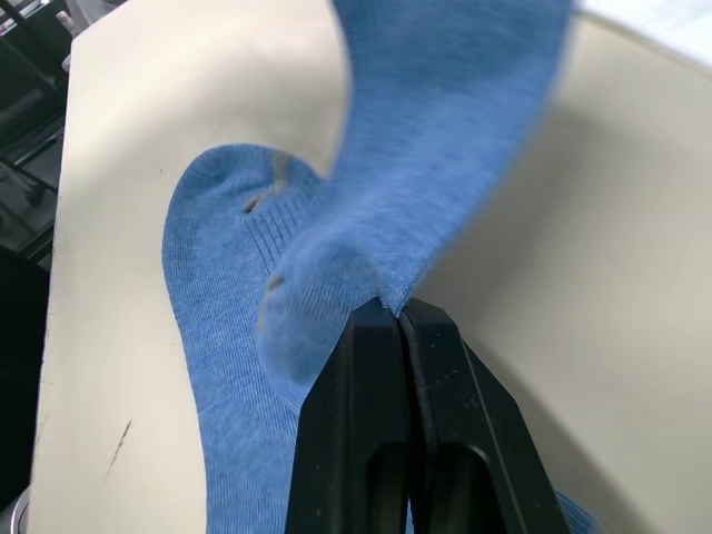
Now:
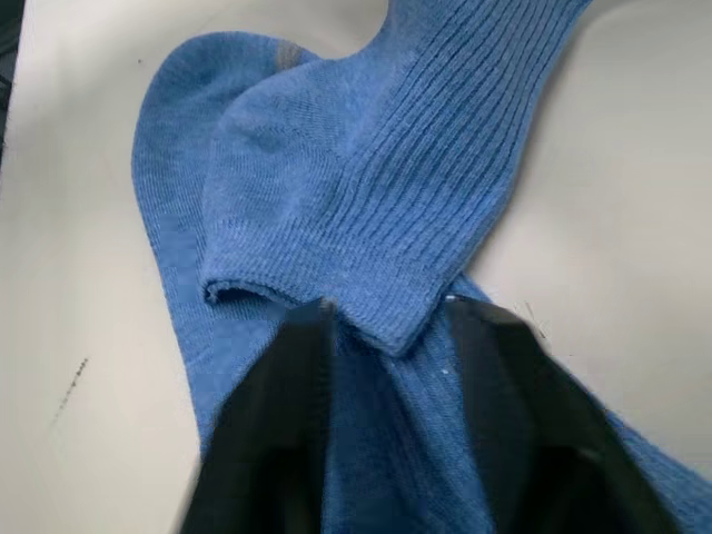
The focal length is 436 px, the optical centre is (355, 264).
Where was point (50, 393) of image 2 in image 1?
[101, 453]
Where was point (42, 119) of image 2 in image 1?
[84, 225]
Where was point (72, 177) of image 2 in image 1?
[111, 272]
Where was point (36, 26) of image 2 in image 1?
[76, 147]
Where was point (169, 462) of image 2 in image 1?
[199, 499]
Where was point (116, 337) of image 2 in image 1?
[152, 402]
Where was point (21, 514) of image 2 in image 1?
out of view
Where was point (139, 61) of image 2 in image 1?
[160, 171]
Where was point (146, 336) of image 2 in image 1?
[176, 399]
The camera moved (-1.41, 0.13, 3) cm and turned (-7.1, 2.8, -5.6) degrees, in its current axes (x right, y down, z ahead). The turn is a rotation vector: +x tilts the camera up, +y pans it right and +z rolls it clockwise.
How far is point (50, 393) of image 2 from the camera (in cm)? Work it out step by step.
Same point in image 1: (101, 453)
Lens distortion: small
Without the rotation = (101, 453) rotated by (7.1, -2.8, 5.6) degrees = (68, 371)
Shift in y = 371 − 393 = -22 px
Pixels from centre = 371 − 264 = 107 px
Depth = (focal length × move down − pixels from centre × move ahead) ÷ shift = (436 × 0.13 − 107 × 3) ÷ (-22) = (56.68 − 321) ÷ (-22) = -264.32 ÷ (-22) = 12.0 cm
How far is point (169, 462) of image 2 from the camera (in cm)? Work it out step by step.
Same point in image 1: (199, 499)
Lens distortion: small
Without the rotation = (199, 499) rotated by (7.1, -2.8, 5.6) degrees = (165, 421)
Shift in y = 421 − 462 = -41 px
Pixels from centre = 421 − 264 = 157 px
Depth = (focal length × move down − pixels from centre × move ahead) ÷ shift = (436 × 0.13 − 157 × 3) ÷ (-41) = (56.68 − 471) ÷ (-41) = -414.32 ÷ (-41) = 10.1 cm
